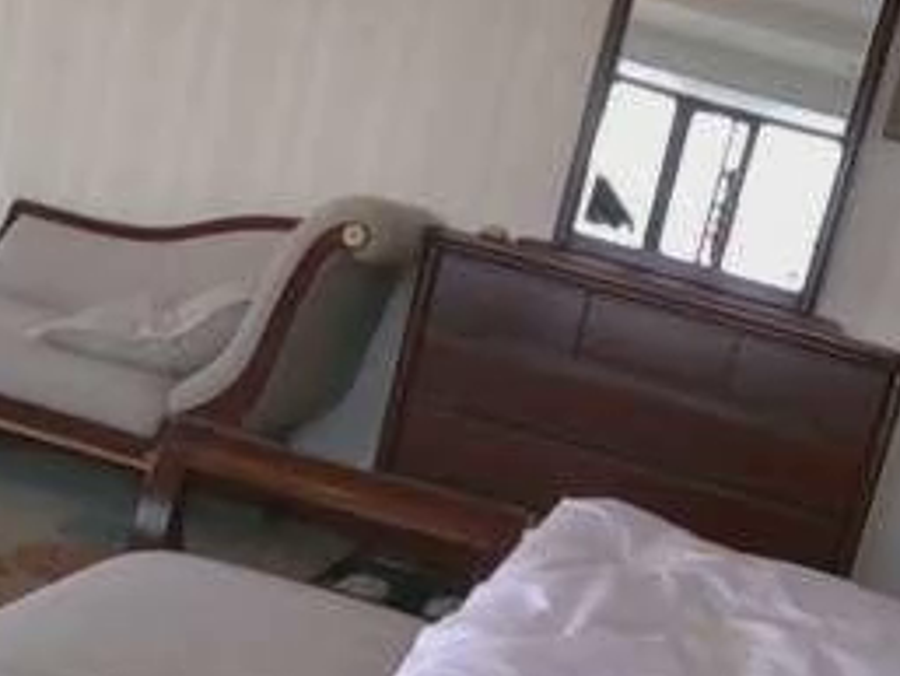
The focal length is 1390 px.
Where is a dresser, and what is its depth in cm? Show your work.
Pixel: (569, 373)
Endpoints: (404, 339), (881, 465)
Size in pixels = sqrt((881 - 404)^2 + (465 - 339)^2) = 493 px
True size: about 110.2 cm
Depth = focal length * true size / size in pixels = 1390 * 110.2 / 493 = 310.7 cm
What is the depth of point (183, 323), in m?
2.942
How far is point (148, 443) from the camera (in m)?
2.887
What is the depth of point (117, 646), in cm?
131.3
